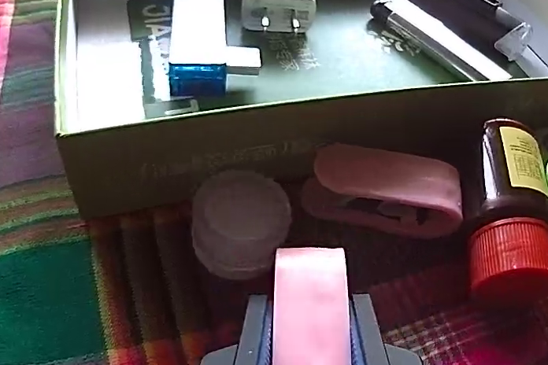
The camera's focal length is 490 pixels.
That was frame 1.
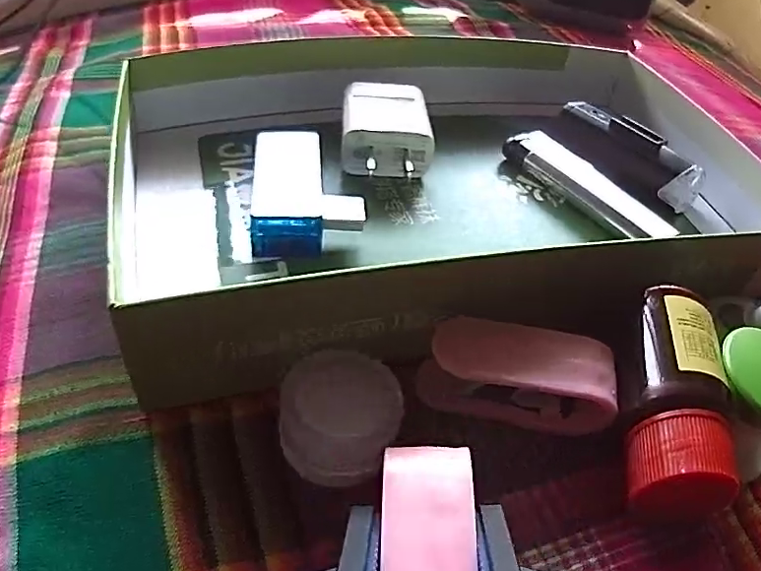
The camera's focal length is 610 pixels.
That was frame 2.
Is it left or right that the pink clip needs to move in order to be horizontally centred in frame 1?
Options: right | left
left
